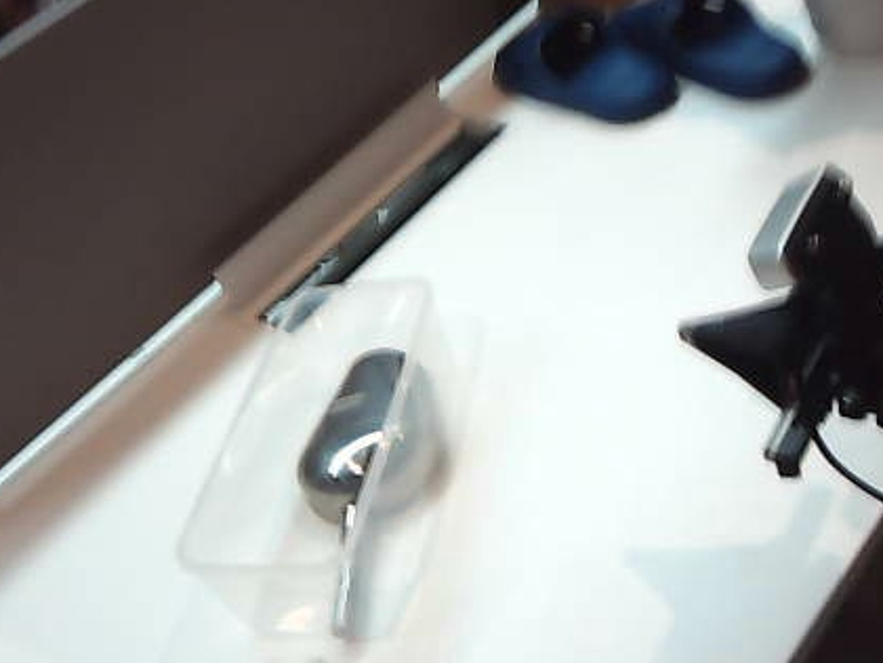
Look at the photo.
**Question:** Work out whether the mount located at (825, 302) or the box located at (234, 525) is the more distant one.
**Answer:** the box

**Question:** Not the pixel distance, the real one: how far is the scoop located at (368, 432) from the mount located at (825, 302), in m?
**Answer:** 0.363 m

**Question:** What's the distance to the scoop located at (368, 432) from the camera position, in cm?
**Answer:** 75.5 cm

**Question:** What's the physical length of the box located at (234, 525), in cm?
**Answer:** 33.0 cm

